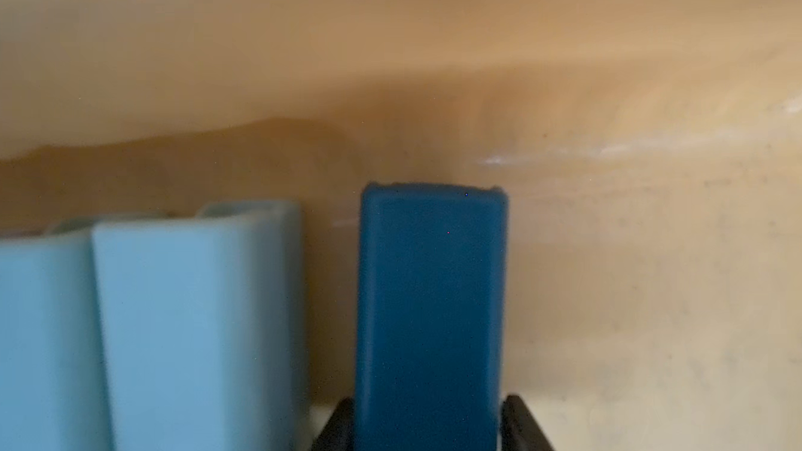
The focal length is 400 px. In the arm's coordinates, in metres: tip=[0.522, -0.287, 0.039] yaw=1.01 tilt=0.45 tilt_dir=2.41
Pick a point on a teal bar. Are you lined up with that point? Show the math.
Teal bar: at (430, 297)
Spot straight below the gripper: (437, 401)
Error right in the image ≈ -0.002 m
Error up in the image ≈ 0.028 m
Image right, in the arm's axes = (cos(yaw), sin(yaw)) = (cos(1.01), sin(1.01)) = (0.532, 0.847)
Image up, in the arm's axes = (-sin(yaw), cos(yaw)) = (-0.847, 0.532)
Move = error right · image right + error up · image up = -0.002 · (0.532, 0.847) + 0.028 · (-0.847, 0.532) = (-0.025, 0.013) m
Goal = tip + move = (0.522, -0.287) + (-0.025, 0.013) = (0.497, -0.274) m
Distance to move = √((-0.025)² + 0.013²) = 0.028 m
Lined up (within 0.02 m)? 0.028 ≥ 0.02, so no
